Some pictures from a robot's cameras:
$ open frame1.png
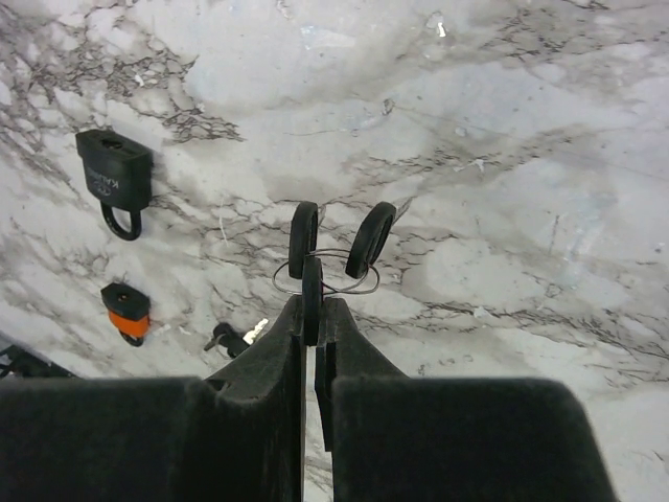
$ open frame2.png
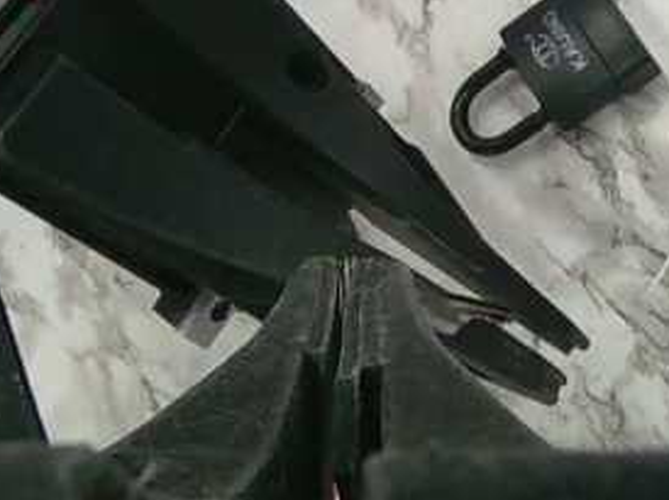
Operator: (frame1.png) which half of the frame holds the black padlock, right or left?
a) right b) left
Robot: b)
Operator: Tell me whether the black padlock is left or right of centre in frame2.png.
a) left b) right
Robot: b)
